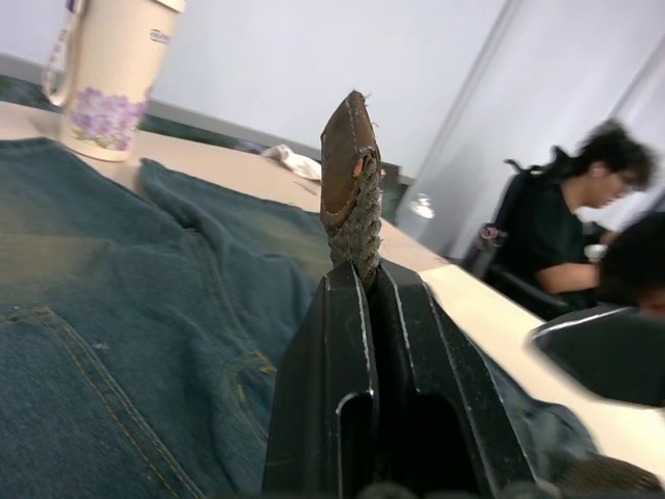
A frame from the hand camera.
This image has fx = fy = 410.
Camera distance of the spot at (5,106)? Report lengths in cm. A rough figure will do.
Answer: roughly 39 cm
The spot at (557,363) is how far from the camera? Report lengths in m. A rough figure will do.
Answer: roughly 0.13 m
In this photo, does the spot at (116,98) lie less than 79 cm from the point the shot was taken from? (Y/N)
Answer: Y
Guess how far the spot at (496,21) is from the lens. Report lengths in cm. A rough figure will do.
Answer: roughly 118 cm
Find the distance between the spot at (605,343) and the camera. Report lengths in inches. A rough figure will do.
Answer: roughly 5 in
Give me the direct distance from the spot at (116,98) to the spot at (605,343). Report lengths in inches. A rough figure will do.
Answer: roughly 15 in
